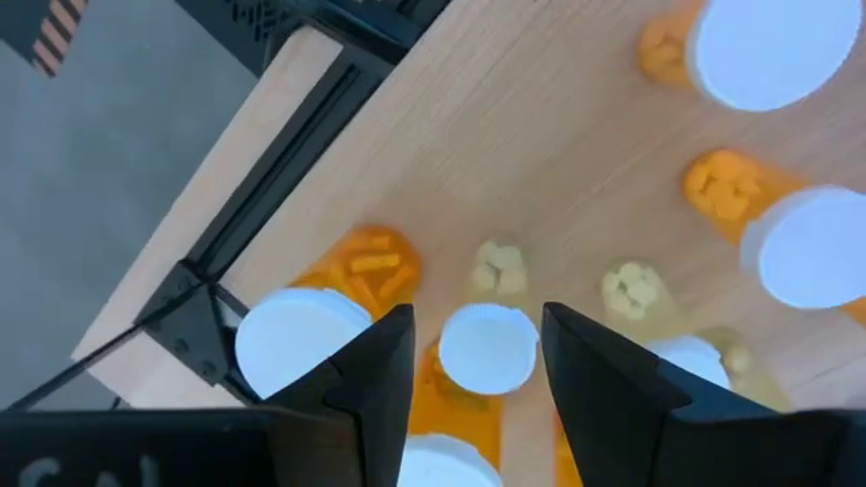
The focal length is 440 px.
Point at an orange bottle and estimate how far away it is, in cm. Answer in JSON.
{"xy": [735, 187], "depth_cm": 14.1}
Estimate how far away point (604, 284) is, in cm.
17.1
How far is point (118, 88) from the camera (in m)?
1.202
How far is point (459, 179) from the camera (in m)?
0.167
